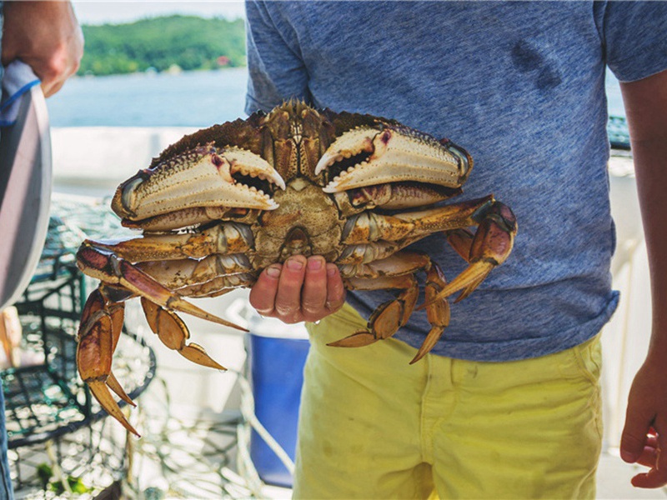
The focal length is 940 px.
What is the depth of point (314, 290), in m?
0.599
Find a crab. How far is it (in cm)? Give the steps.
Position in the image: (283, 218)
Endpoints: (80, 268), (490, 195)
Size in pixels = √((490 - 80)² + (268 - 195)²) = 416 px
Physical size ≈ 26.0 cm
Distance = focal length · physical size / size in pixels = 940 · 26.0 / 416 = 58.8 cm
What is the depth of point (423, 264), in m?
0.612
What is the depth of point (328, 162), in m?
0.573
